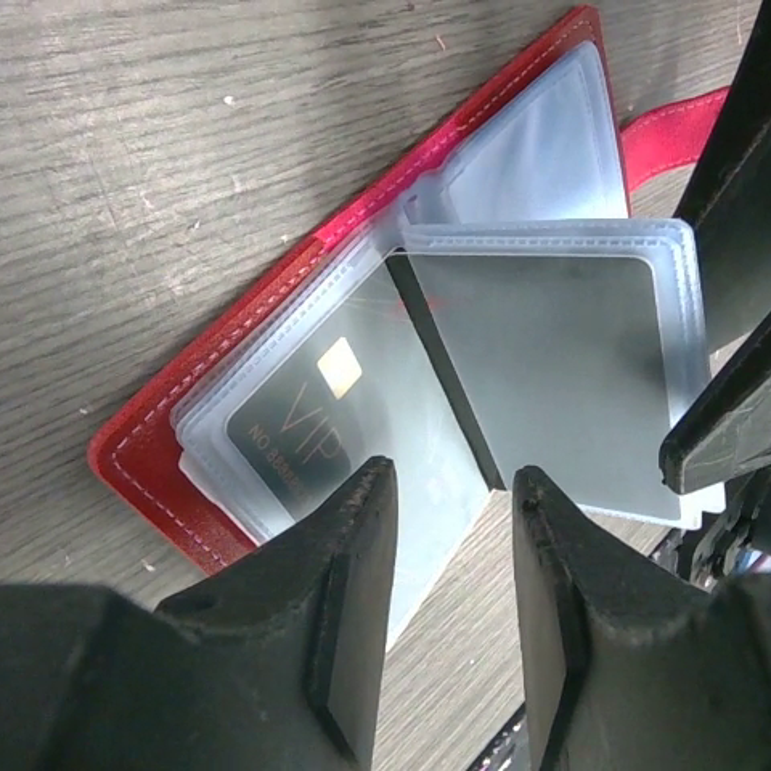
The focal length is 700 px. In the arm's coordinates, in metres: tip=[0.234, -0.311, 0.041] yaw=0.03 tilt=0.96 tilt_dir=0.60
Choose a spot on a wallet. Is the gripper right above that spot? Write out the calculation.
Wallet: pixel (465, 338)
Going straight down, the gripper lands at: (393, 448)
Gap right in the picture: about 0.012 m
Gap up in the picture: about 0.027 m
Picture right, in the arm's axes = (cos(yaw), sin(yaw)) = (cos(0.03), sin(0.03)) = (1.000, 0.030)
Picture up, in the arm's axes = (-sin(yaw), cos(yaw)) = (-0.030, 1.000)
Move = gap right * picture right + gap up * picture up = 0.012 * (1.000, 0.030) + 0.027 * (-0.030, 1.000) = (0.011, 0.027) m
New position = tip + move = (0.234, -0.311) + (0.011, 0.027) = (0.245, -0.284) m
Length of the move = sqrt(0.011^2 + 0.027^2) = 0.029 m
Lined up (within 0.02 m)? 0.029 >= 0.02, so no
